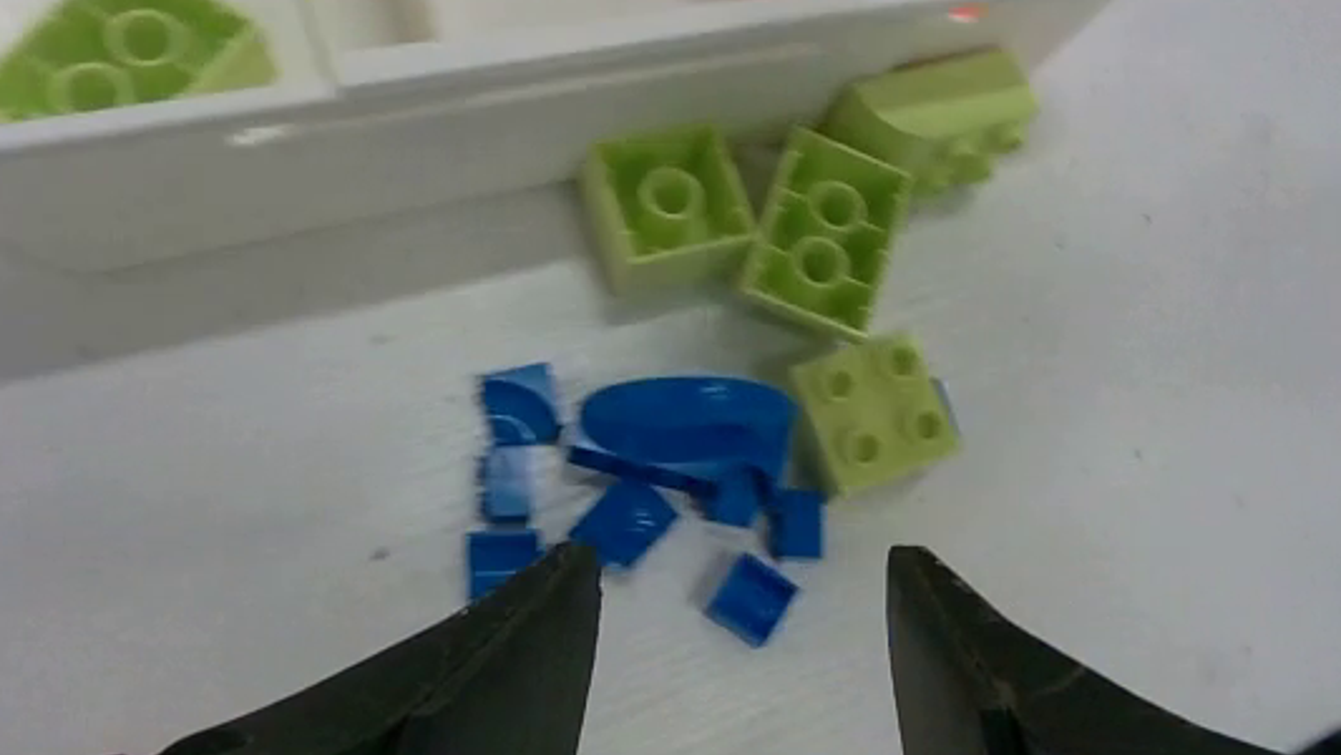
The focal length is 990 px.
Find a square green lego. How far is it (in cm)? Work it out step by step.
Pixel: (879, 421)
Edge pixels: (853, 347), (897, 479)
Size in pixels = sqrt((897 - 853)^2 + (479 - 347)^2) = 139 px
True size: about 3.2 cm
Depth = focal length * true size / size in pixels = 990 * 3.2 / 139 = 22.8 cm
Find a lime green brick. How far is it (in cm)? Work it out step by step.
Pixel: (942, 119)
Edge pixels: (854, 148), (1034, 100)
Size in pixels = sqrt((1034 - 854)^2 + (148 - 100)^2) = 186 px
True size: about 4.8 cm
Depth = focal length * true size / size in pixels = 990 * 4.8 / 186 = 25.5 cm
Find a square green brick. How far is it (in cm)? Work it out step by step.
Pixel: (667, 200)
Edge pixels: (592, 222), (745, 195)
Size in pixels = sqrt((745 - 592)^2 + (222 - 195)^2) = 155 px
True size: about 3.6 cm
Depth = focal length * true size / size in pixels = 990 * 3.6 / 155 = 23.0 cm
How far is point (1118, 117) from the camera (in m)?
0.298
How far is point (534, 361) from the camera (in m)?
0.230
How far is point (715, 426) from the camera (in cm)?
21.2
